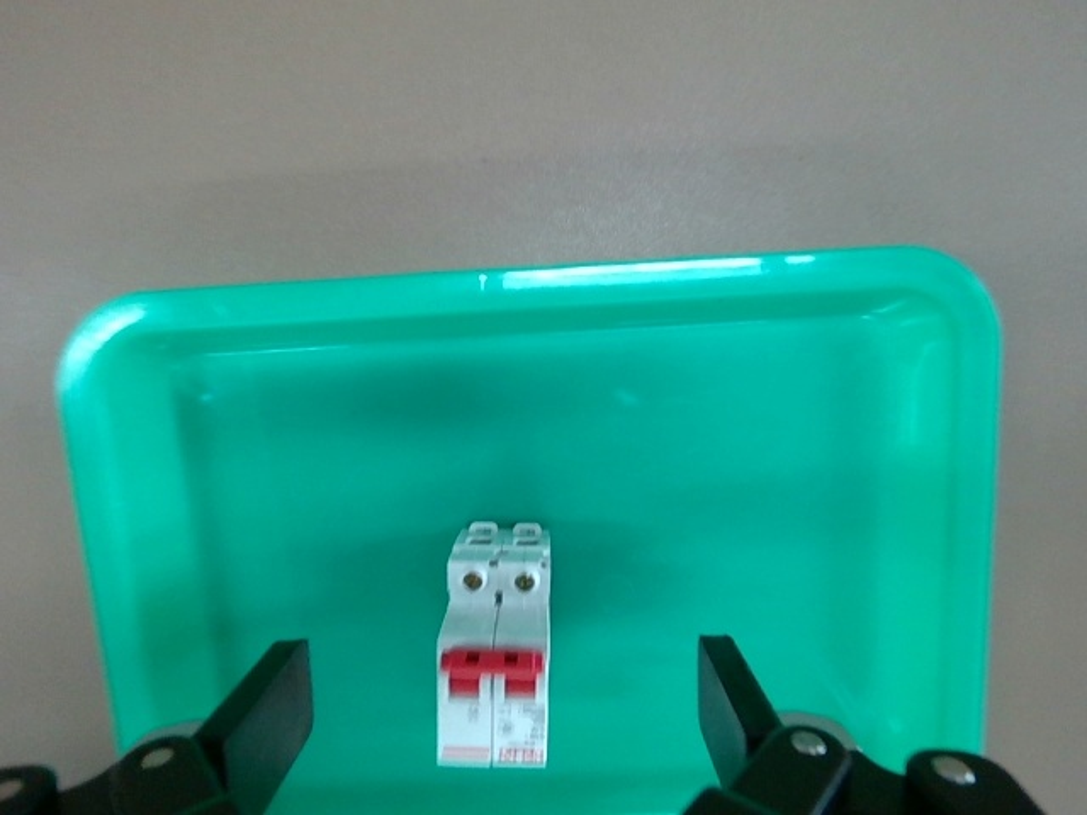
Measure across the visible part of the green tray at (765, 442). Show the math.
Physical span ~ 32.9 cm
Opposite edges: (80, 530), (992, 530)
Span in pixels = 992 - 80 = 912 px
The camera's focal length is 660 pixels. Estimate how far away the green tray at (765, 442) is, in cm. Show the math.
Distance = focal length * physical span / span in pixels = 660 * 32.9 / 912 = 23.8 cm
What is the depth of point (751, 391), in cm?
25.6
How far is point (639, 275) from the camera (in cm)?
22.3
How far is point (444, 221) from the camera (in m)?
0.247
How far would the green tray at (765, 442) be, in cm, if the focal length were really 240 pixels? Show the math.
Distance = focal length * physical span / span in pixels = 240 * 32.9 / 912 = 8.7 cm
